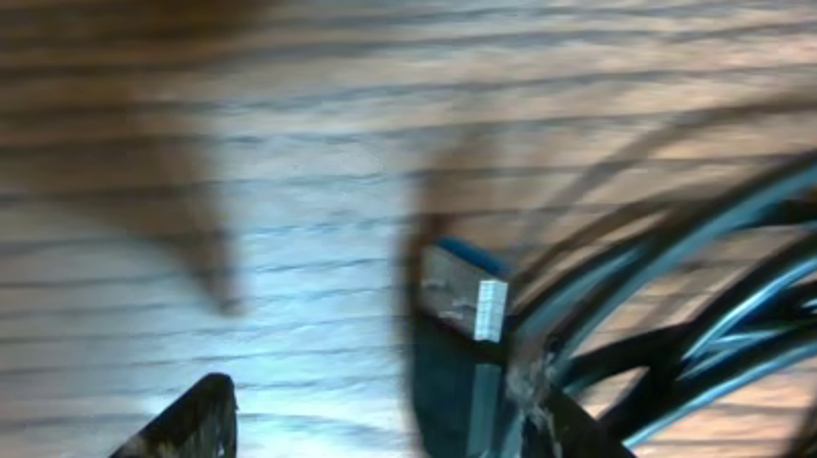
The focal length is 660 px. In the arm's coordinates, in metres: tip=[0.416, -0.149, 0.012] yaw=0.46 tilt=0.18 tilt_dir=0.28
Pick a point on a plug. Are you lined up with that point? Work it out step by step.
Plug: pixel (461, 281)
Spot straight below the gripper: (364, 326)
Error right in the image ≈ 0.015 m
Error up in the image ≈ 0.012 m
Image right, in the arm's axes = (cos(yaw), sin(yaw)) = (cos(0.46), sin(0.46)) = (0.896, 0.444)
Image up, in the arm's axes = (-sin(yaw), cos(yaw)) = (-0.444, 0.896)
Move = error right × image right + error up × image up = 0.015 × (0.896, 0.444) + 0.012 × (-0.444, 0.896) = (0.008, 0.017) m
New position = tip + move = (0.416, -0.149) + (0.008, 0.017) = (0.424, -0.132) m
Length of the move = √(0.008² + 0.017²) = 0.019 m
Lined up (within 0.02 m)? 0.019 < 0.02, so yes
